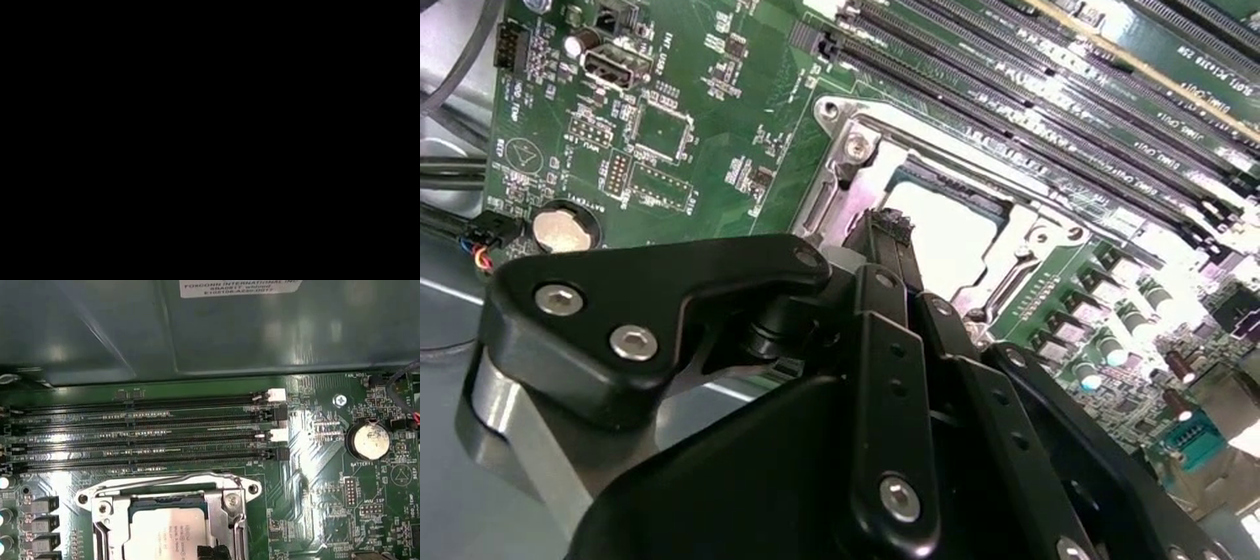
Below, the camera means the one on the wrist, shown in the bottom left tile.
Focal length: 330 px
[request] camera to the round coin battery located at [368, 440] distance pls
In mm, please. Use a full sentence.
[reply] The round coin battery located at [368, 440] lies at roughly 182 mm from the camera.
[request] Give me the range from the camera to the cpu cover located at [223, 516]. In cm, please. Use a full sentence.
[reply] Seen from the camera, the cpu cover located at [223, 516] lies at a depth of 17.8 cm.
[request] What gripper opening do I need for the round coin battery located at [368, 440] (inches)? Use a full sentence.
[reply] The width across the round coin battery located at [368, 440] works out to 0.9 in.
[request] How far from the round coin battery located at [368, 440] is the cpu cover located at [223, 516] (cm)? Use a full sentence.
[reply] The distance of the cpu cover located at [223, 516] from the round coin battery located at [368, 440] is about 9.0 cm.
